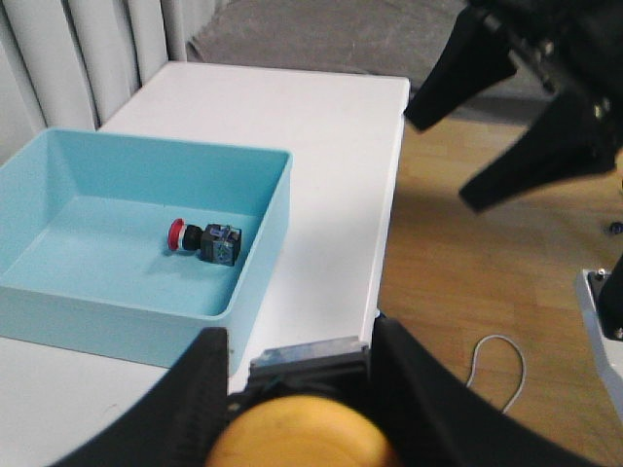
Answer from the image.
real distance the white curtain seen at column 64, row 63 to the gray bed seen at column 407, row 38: 24.8 in
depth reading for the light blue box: 20.5 in
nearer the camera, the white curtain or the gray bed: the white curtain
